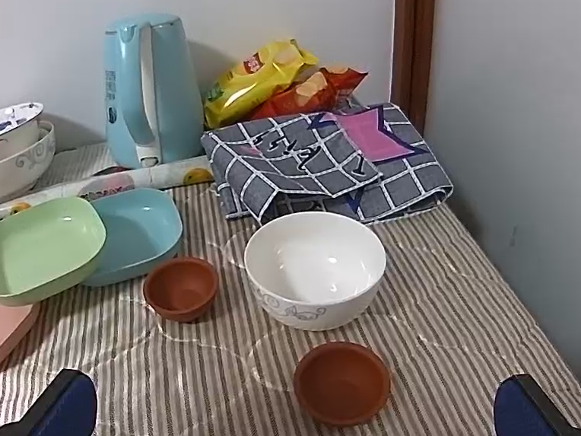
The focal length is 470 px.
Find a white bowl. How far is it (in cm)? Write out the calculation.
Pixel: (314, 269)
Endpoints: (246, 270), (384, 270)
Size in pixels = 384 - 246 = 138 px
Actual size ~ 12.1 cm
Depth = focal length * actual size / size in pixels = 470 * 12.1 / 138 = 41.2 cm
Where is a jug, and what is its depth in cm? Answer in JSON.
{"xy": [153, 101], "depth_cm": 56.8}
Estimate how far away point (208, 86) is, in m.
0.736
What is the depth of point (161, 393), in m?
0.360
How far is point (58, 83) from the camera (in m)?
0.659
